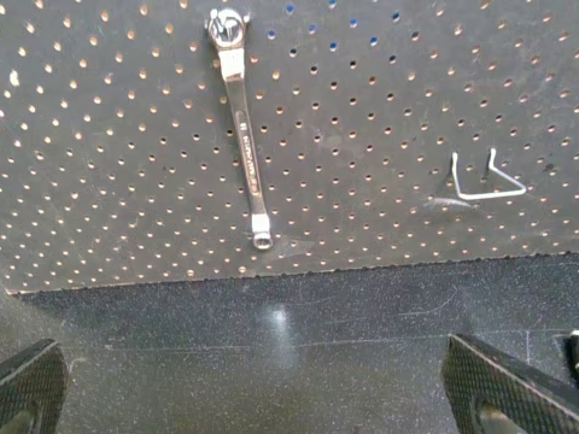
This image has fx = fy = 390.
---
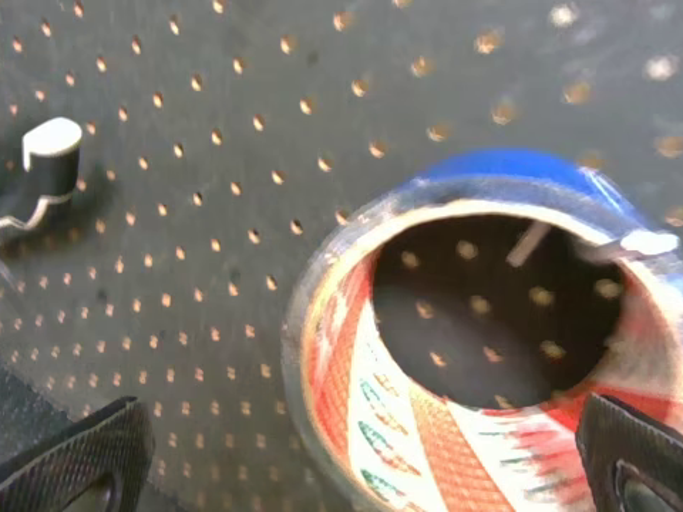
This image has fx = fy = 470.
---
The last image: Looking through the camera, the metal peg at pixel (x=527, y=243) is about 5.3 inches away.
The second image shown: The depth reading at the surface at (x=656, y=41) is 4.1 inches.
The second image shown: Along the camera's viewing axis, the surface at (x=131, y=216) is 7.5 inches out.
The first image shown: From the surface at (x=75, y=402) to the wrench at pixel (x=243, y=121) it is 10.8 inches.
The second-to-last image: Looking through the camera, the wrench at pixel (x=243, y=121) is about 11.1 inches away.
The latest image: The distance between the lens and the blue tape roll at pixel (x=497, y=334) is 5.8 inches.
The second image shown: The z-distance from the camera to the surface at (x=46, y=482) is 2.7 inches.
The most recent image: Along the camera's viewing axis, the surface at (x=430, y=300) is 6.0 inches out.
